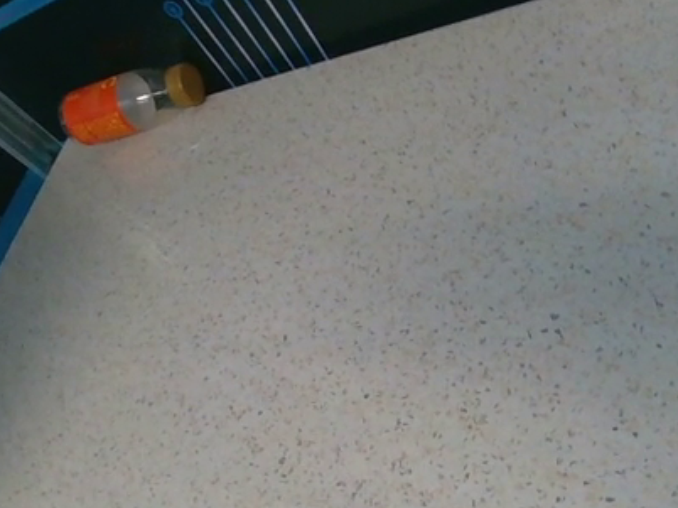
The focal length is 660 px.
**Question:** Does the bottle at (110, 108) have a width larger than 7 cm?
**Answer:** No

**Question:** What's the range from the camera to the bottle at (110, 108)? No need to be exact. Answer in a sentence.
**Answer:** Measured from the camera, the bottle at (110, 108) is 65 cm away.

